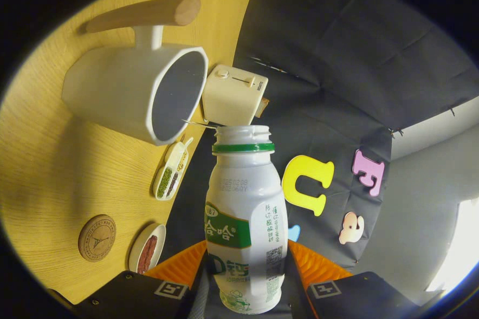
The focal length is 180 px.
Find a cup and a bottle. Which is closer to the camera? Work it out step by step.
Cup: at (131, 90), depth ≈ 7.0 cm
Bottle: at (245, 216), depth ≈ 9.4 cm
Depths: 7.0 < 9.4
Answer: cup
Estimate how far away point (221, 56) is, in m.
0.441
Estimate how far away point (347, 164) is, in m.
1.007
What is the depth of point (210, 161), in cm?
79.8
